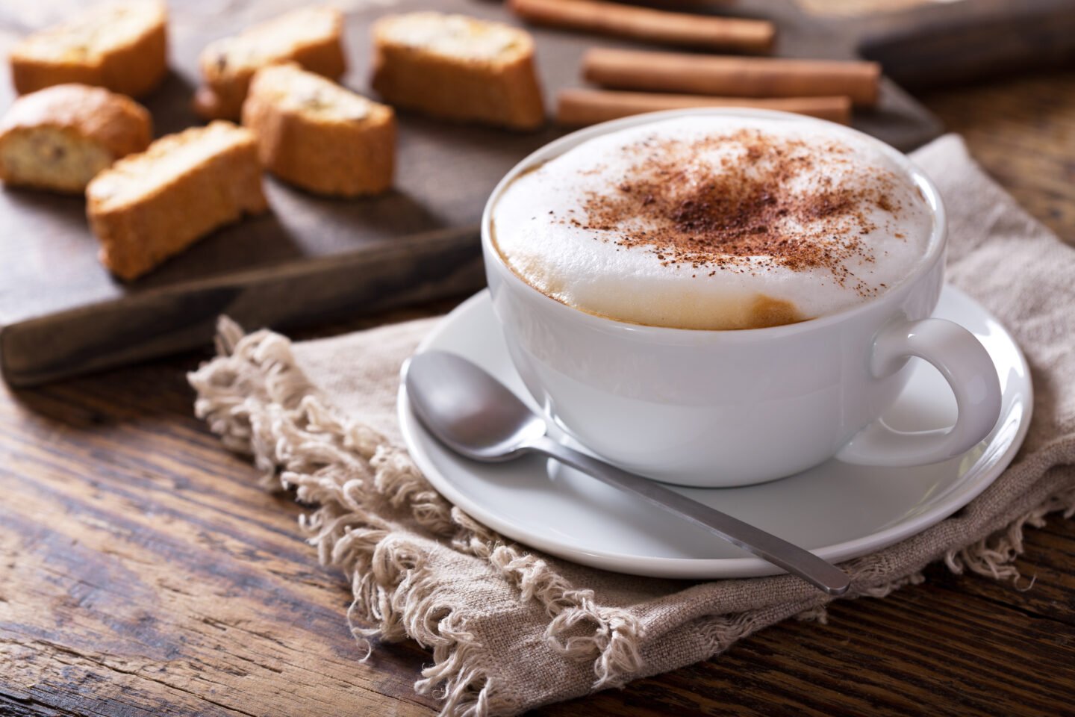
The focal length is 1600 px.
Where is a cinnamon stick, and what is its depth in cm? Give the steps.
Position in the image: (657, 102)
Endpoints: (558, 104), (850, 104)
Apparent size = 850 - 558 = 292 px
Real size ~ 9.7 cm
Distance = focal length * real size / apparent size = 1600 * 9.7 / 292 = 53.2 cm
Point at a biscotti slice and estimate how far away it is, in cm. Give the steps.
Position in the image: (175, 195)
Endpoints: (99, 237), (256, 147)
Apparent size = sqrt((256 - 99)**2 + (237 - 147)**2) = 181 px
Real size ~ 5.3 cm
Distance = focal length * real size / apparent size = 1600 * 5.3 / 181 = 46.9 cm
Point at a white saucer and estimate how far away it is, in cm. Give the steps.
Position in the image: (777, 506)
Endpoints: (434, 484), (1014, 454)
Apparent size = sqrt((1014 - 434)**2 + (484 - 454)**2) = 581 px
Real size ~ 12.8 cm
Distance = focal length * real size / apparent size = 1600 * 12.8 / 581 = 35.2 cm
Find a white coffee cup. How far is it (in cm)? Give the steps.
Position in the image: (744, 371)
Endpoints: (508, 345), (998, 388)
Apparent size = sqrt((998 - 508)**2 + (388 - 345)**2) = 492 px
Real size ~ 10.3 cm
Distance = focal length * real size / apparent size = 1600 * 10.3 / 492 = 33.5 cm
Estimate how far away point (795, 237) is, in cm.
34.4
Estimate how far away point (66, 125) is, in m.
0.496
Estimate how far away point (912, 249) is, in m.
0.341
